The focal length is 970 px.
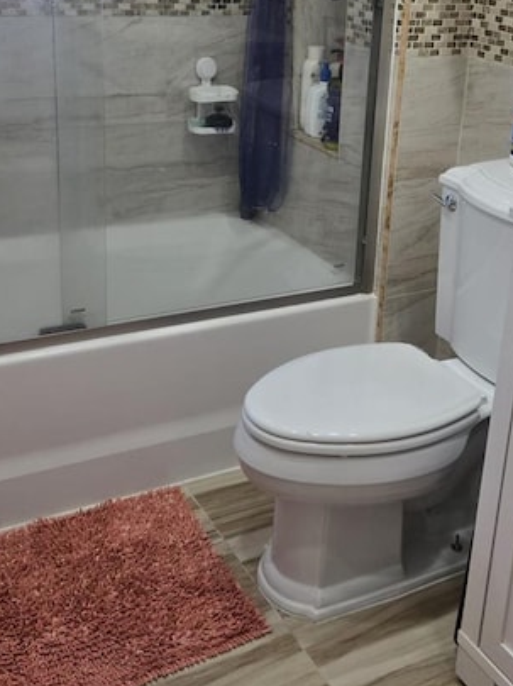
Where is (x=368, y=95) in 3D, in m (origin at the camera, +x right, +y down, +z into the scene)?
(0.28, -0.62, 2.36)

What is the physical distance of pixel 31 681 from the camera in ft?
6.10

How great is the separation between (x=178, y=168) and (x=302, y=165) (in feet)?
1.09

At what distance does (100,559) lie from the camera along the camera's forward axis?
2147 mm

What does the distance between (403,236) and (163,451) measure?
31.3 inches

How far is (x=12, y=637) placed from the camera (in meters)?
1.95

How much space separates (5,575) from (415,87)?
4.65 ft

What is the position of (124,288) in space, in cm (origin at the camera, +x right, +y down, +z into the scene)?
(-32, -14, 239)

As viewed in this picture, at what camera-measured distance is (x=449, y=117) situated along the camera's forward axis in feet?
7.74

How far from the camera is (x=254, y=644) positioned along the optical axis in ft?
6.39

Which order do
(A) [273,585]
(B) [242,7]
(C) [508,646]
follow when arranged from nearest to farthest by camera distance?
1. (C) [508,646]
2. (A) [273,585]
3. (B) [242,7]

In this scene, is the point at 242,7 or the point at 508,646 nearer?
the point at 508,646

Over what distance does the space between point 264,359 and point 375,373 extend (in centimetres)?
49

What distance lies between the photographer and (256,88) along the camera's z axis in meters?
2.56

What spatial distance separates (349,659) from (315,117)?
1346 millimetres

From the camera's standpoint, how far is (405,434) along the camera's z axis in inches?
71.2

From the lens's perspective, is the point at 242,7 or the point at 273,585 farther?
the point at 242,7

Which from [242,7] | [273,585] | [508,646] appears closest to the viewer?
[508,646]

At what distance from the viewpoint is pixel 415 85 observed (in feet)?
7.47

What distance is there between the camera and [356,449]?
1792 millimetres

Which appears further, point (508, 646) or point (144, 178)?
point (144, 178)

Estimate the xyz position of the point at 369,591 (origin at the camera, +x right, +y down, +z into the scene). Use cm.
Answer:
(23, 50, 204)

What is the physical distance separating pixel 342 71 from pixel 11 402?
3.73ft
